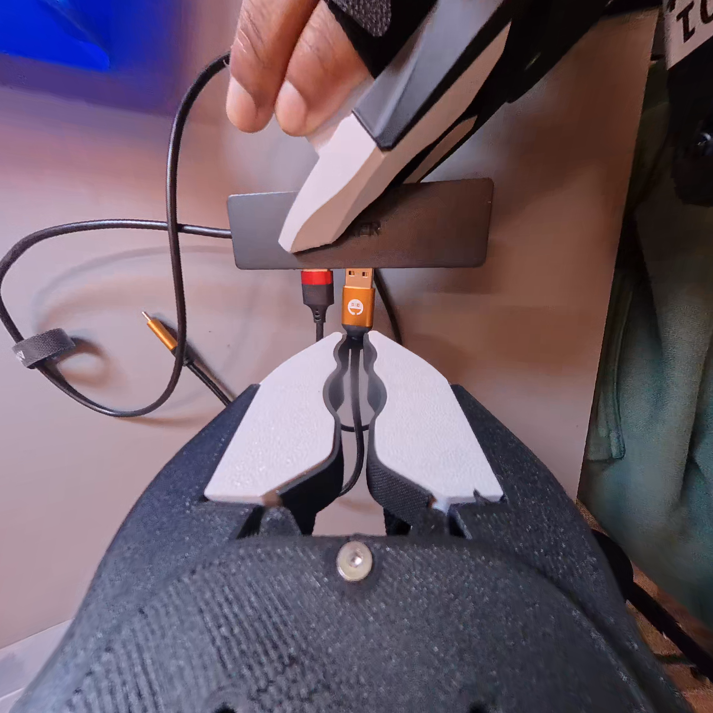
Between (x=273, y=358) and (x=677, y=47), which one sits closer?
(x=677, y=47)

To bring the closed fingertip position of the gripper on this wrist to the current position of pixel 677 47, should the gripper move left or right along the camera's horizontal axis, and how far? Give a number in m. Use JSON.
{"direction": "right", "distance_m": 0.106}

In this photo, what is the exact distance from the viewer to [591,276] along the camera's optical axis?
0.201 meters

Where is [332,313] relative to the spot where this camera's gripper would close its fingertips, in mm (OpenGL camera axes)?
(-15, 19, -51)

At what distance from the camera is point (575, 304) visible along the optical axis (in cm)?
20.4

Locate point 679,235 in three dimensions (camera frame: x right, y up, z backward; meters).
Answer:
(0.185, 0.069, -0.171)

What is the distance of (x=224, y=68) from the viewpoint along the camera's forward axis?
16.4 cm

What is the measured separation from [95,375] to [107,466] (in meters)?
0.064

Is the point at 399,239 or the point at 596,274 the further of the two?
the point at 596,274

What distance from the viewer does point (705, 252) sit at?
0.165 meters

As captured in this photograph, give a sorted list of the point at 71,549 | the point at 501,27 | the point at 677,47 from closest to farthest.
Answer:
the point at 501,27
the point at 677,47
the point at 71,549

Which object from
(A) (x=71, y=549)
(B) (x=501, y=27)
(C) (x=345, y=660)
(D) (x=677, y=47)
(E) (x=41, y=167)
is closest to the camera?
(C) (x=345, y=660)

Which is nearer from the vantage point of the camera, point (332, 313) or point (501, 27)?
point (501, 27)

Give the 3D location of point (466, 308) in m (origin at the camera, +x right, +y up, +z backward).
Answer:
(0.074, 0.032, -0.200)

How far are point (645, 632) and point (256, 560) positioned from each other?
1945 mm

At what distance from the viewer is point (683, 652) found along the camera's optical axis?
47.6 centimetres

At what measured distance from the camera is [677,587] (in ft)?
0.711

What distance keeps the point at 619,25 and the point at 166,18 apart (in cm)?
25.3

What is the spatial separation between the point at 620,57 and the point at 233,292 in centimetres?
26.9

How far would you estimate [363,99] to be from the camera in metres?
0.083

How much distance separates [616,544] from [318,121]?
345 mm

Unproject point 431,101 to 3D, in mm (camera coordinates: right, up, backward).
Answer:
(20, 67, -78)

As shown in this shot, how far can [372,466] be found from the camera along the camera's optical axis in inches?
2.82

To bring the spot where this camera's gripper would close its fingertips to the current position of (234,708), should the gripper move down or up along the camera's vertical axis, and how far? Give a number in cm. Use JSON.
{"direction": "down", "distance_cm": 5.2}

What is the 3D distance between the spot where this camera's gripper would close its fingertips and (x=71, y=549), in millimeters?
261

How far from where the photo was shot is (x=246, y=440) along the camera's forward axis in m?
0.076

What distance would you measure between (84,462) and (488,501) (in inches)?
10.13
